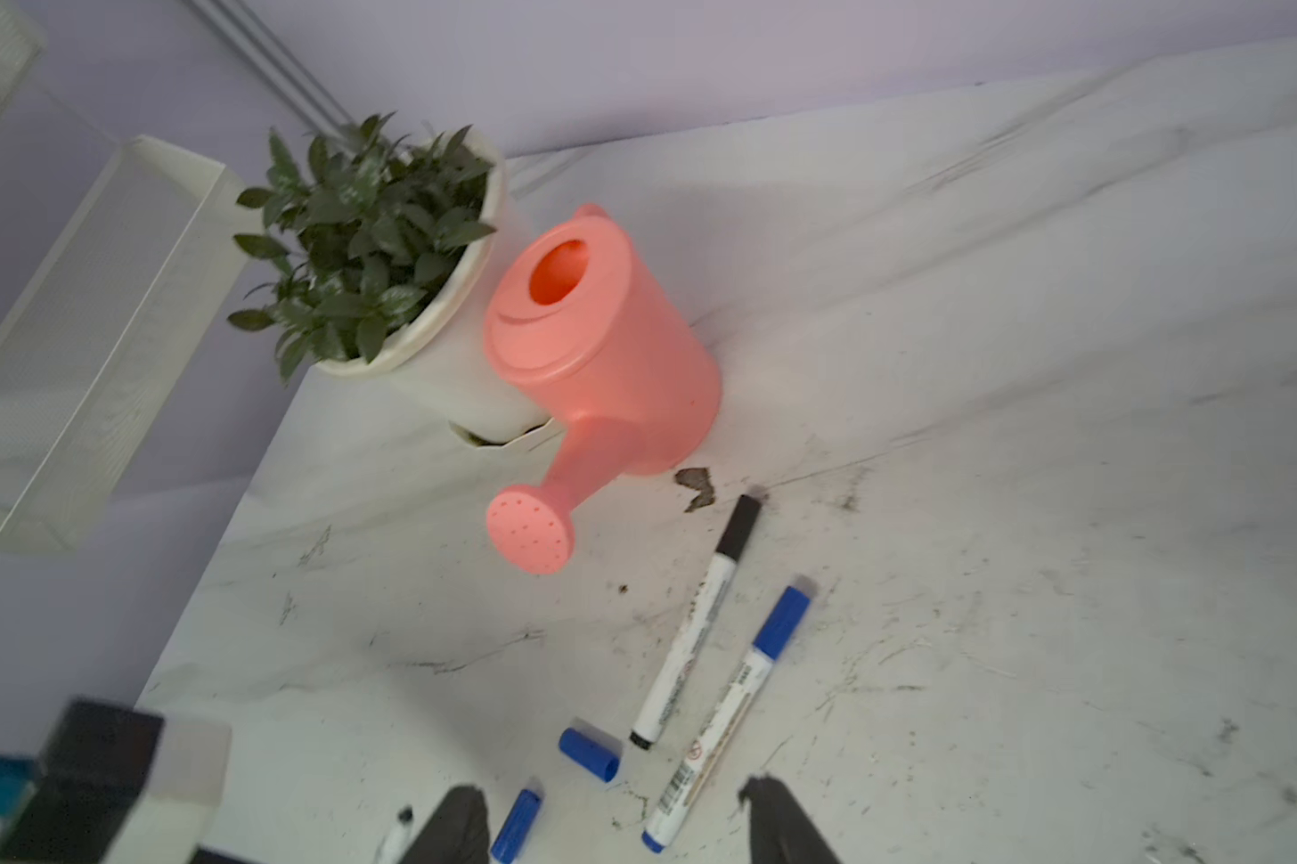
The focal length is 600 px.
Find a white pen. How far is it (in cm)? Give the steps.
Position in the image: (681, 658)
Edges: (638, 747), (755, 497)
Size in the image = √((755 − 638)² + (747 − 497)²) = 276 px
Actual size ≈ 13.8 cm
Depth = focal length × actual size / size in the image = 600 × 13.8 / 276 = 30.0 cm
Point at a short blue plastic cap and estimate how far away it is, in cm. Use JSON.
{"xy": [526, 807], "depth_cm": 33.4}
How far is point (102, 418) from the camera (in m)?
0.467
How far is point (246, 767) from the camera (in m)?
0.483
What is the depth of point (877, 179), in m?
0.376
